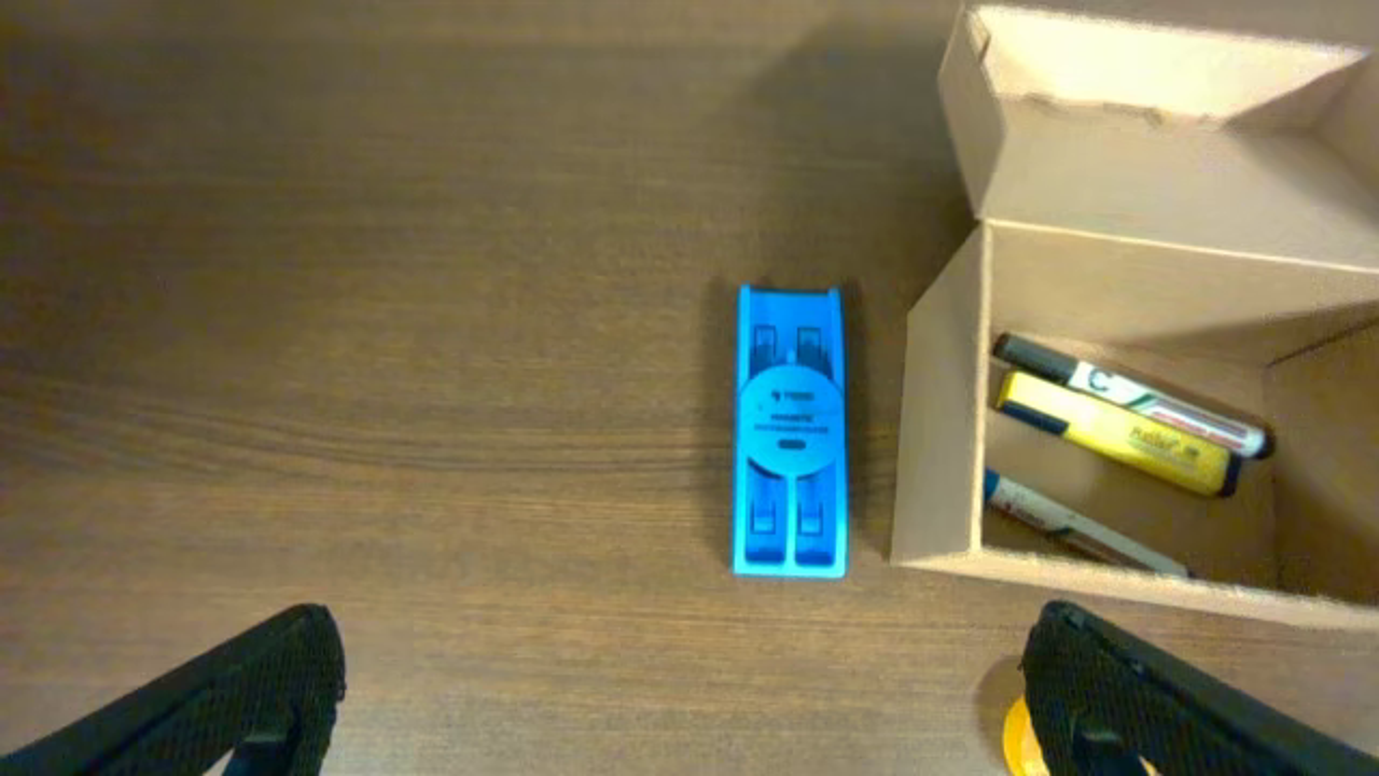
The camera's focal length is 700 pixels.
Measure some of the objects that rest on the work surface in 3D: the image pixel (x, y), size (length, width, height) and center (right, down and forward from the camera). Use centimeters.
- blue plastic object: [791, 501]; [14.5, 5.4, 2.8]; [4.9, 1.9, 35.1] cm

